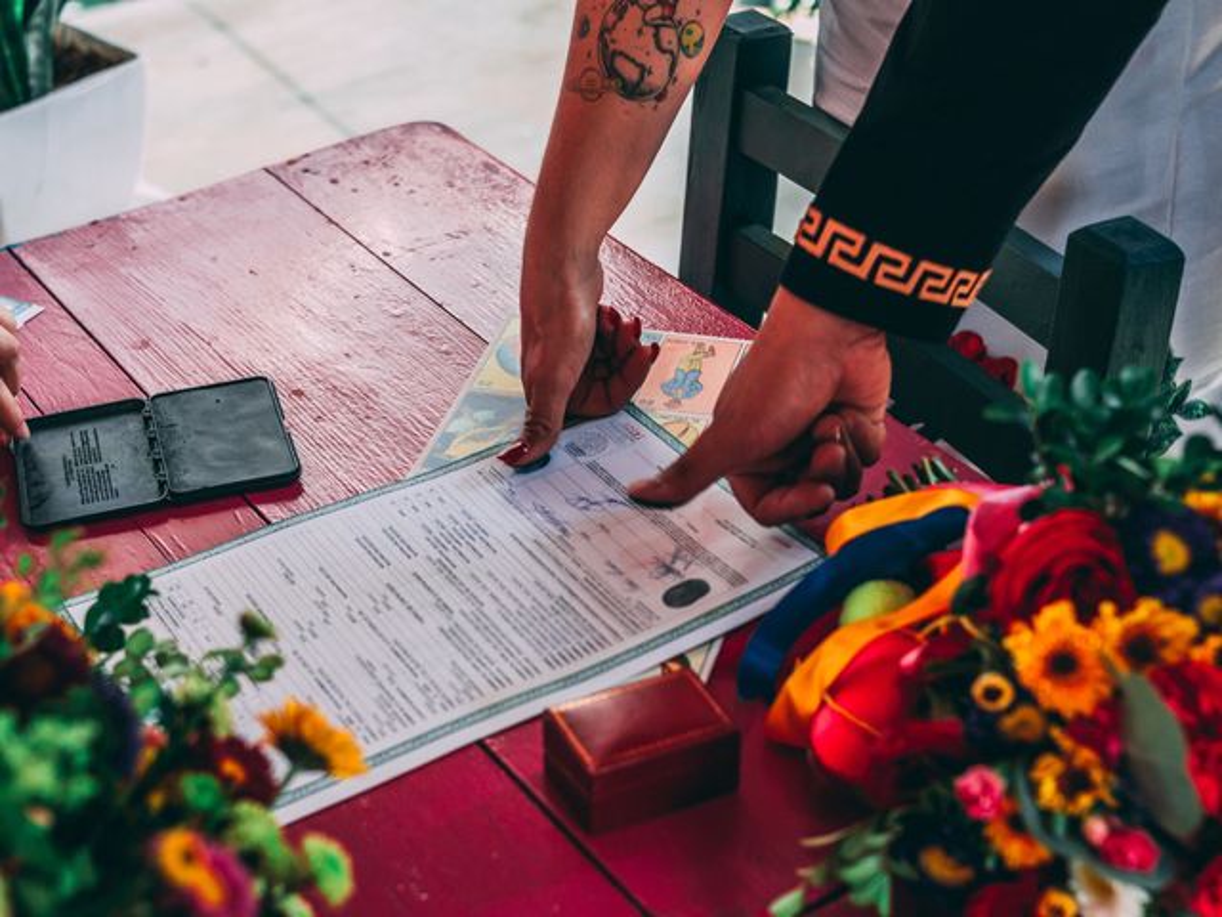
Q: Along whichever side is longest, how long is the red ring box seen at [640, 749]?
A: 2.8 in
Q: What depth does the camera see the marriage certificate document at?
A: 35.5 in
